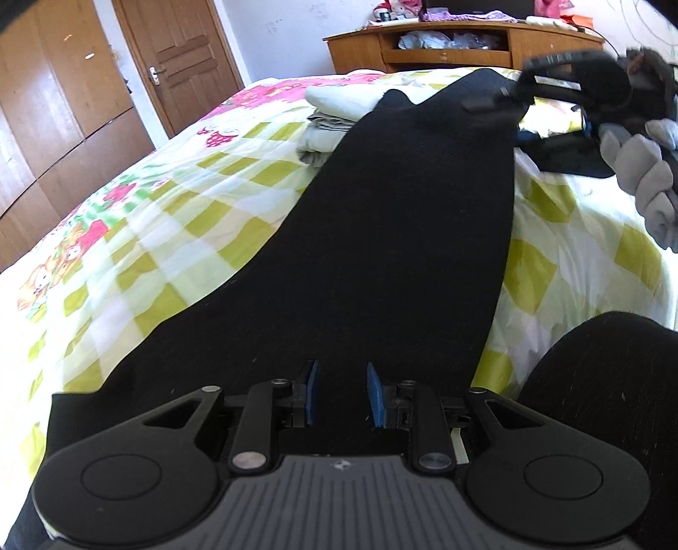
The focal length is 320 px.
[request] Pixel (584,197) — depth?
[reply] 9.0 in
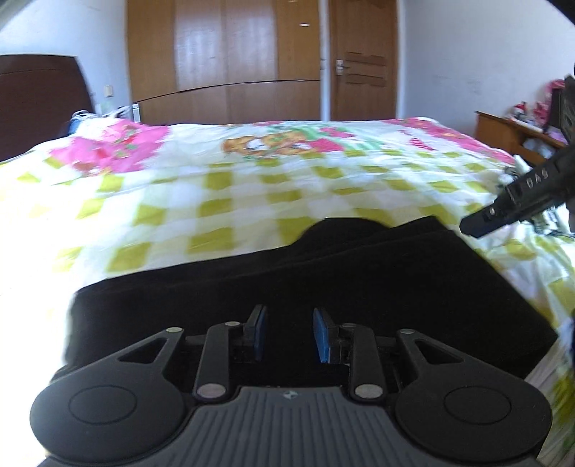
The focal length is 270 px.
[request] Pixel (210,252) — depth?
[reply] 10.8 in
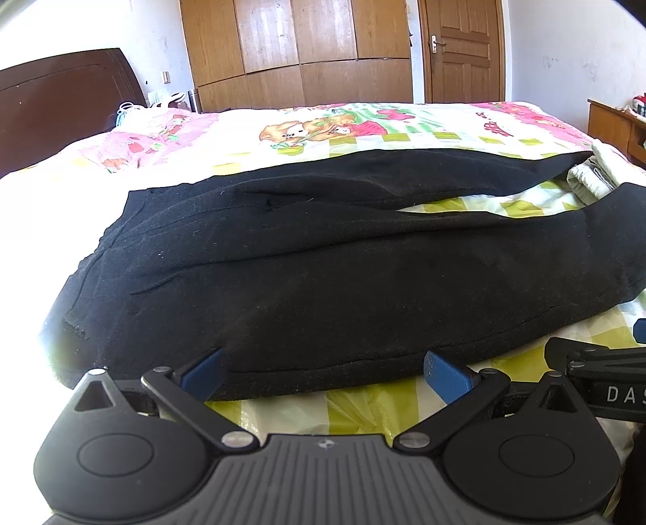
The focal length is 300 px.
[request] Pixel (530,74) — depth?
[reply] 72.0 in
